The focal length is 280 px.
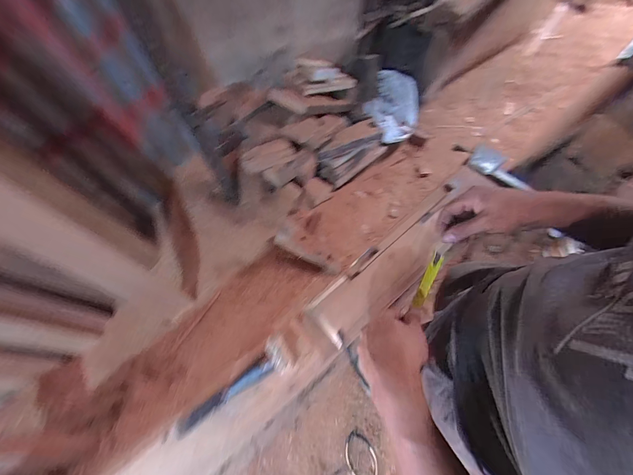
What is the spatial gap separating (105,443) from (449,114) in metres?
2.16

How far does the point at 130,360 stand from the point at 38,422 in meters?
0.28

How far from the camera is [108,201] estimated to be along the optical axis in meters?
0.90

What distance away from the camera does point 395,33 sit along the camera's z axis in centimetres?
122.1

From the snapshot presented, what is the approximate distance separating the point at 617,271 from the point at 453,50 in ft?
4.97

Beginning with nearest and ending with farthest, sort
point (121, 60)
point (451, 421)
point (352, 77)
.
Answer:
point (451, 421) → point (121, 60) → point (352, 77)

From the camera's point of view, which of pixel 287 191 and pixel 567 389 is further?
pixel 287 191

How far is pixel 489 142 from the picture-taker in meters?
1.61

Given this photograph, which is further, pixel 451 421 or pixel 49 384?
pixel 49 384

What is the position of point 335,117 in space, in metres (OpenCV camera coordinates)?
(0.081, -0.521, 1.228)

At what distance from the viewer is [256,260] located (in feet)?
3.64

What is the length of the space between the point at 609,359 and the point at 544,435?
2.52 inches

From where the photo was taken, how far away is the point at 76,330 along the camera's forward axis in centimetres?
91.5

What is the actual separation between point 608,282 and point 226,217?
1099mm

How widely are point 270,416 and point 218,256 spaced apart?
77.9 cm

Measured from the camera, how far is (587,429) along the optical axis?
162 millimetres

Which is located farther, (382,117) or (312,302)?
(382,117)

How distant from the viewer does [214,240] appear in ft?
3.74

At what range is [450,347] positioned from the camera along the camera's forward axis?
40.8cm

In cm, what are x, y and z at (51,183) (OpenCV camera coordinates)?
(-71.3, -14.6, 76.3)

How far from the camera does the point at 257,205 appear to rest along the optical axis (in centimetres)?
116.7

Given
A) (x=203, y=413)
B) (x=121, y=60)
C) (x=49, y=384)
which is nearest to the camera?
(x=203, y=413)

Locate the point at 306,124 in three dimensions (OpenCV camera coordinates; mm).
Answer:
(-42, -455, 1143)
